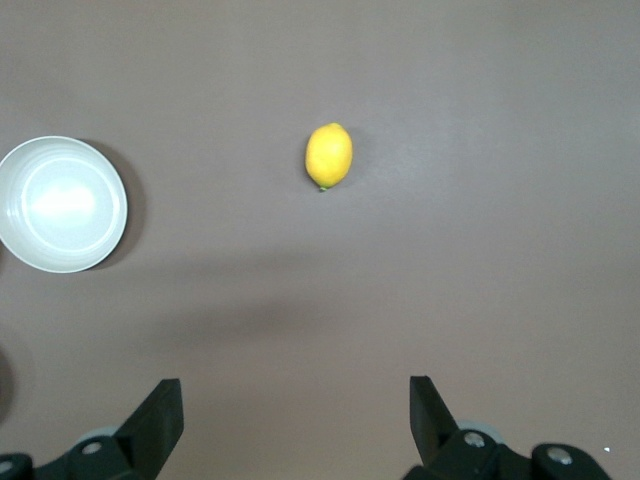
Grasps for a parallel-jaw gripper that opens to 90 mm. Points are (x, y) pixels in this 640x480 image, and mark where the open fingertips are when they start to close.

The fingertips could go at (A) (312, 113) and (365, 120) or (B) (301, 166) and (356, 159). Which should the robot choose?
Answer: B

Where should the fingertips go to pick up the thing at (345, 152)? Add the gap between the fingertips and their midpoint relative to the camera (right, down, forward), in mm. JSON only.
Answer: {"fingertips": [[299, 156], [358, 157]], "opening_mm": 84, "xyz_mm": [10, -120, 550]}

